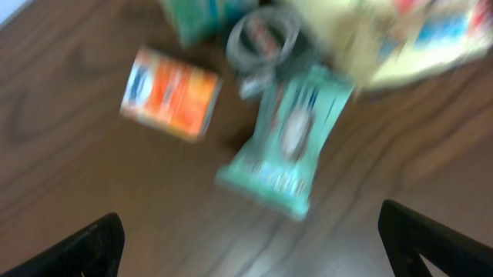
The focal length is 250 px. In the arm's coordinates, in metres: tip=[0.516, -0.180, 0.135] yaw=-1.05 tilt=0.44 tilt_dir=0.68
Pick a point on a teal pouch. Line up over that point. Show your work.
Teal pouch: pixel (269, 172)
Where the gripper would land: (254, 182)
Offset right in the picture ~ 0.012 m
Offset up in the picture ~ 0.009 m
Picture right, in the arm's axes = (cos(yaw), sin(yaw)) = (cos(-1.05), sin(-1.05)) = (0.498, -0.867)
Picture up, in the arm's axes = (-sin(yaw), cos(yaw)) = (0.867, 0.498)
Move = offset right * picture right + offset up * picture up = 0.012 * (0.498, -0.867) + 0.009 * (0.867, 0.498) = (0.014, -0.006) m
New position = tip + move = (0.516, -0.180) + (0.014, -0.006) = (0.530, -0.186) m
Distance to move = sqrt(0.014**2 + (-0.006)**2) = 0.015 m
Lined up before moving (within 0.02 m)? 0.015 < 0.02, so yes
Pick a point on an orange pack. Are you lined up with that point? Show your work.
Orange pack: pixel (172, 91)
Where the gripper would land: (254, 182)
Offset right in the picture ~ -0.066 m
Offset up in the picture ~ 0.072 m
Picture right, in the arm's axes = (cos(yaw), sin(yaw)) = (cos(-1.05), sin(-1.05)) = (0.498, -0.867)
Picture up, in the arm's axes = (-sin(yaw), cos(yaw)) = (0.867, 0.498)
Move = offset right * picture right + offset up * picture up = -0.066 * (0.498, -0.867) + 0.072 * (0.867, 0.498) = (0.030, 0.093) m
New position = tip + move = (0.516, -0.180) + (0.030, 0.093) = (0.546, -0.087) m
Distance to move = sqrt(0.030**2 + 0.093**2) = 0.098 m
Lined up (within 0.02 m)? 0.098 >= 0.02, so no
